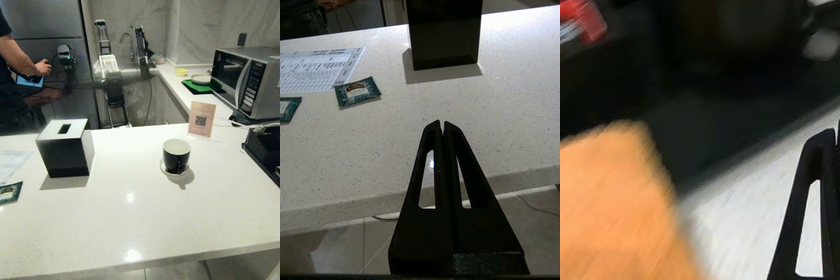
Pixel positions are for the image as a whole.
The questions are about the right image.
Prompt: Less than 20 inches between the lens and pixel <565, 205>?
Response: Yes.

Prompt: As seen in the photo, which lies farther from the camera: pixel <627, 115> or pixel <616, 189>?
Response: Pixel <627, 115> is farther.

Prompt: Find the distance between pixel <627, 115> and pixel <727, 166>.
Response: That's roughly 3.9 inches.

Prompt: Could you estimate how far pixel <727, 166> is from the camera?
Response: 12.6 inches, roughly.

